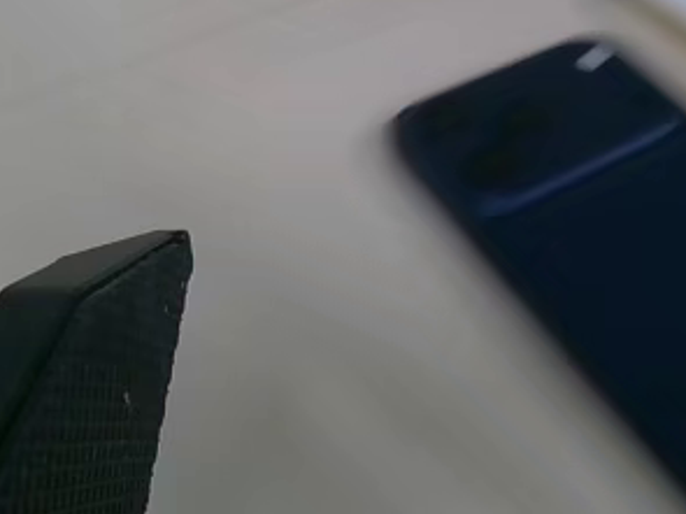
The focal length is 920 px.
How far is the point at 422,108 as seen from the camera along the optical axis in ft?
0.737

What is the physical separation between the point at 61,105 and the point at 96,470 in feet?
0.564

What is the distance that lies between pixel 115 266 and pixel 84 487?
2.0 cm

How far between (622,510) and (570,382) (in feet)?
0.090

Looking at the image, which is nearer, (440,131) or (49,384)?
(49,384)

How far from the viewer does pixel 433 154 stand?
216mm

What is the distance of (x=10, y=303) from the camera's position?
76 mm

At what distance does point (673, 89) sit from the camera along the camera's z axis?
22.8 centimetres

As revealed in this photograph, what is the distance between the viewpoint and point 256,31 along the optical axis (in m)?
0.248

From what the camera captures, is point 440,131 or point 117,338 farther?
point 440,131

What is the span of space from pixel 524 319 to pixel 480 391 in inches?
0.85

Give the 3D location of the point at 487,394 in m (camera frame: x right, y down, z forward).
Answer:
(0.028, 0.026, 0.178)

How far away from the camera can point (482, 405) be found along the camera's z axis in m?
0.176

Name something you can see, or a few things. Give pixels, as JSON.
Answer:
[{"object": "phone", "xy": [675, 317]}]

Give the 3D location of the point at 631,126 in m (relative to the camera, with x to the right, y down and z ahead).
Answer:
(0.071, -0.032, 0.219)

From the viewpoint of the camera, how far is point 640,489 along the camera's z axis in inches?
6.55

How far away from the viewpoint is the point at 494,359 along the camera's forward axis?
0.602ft
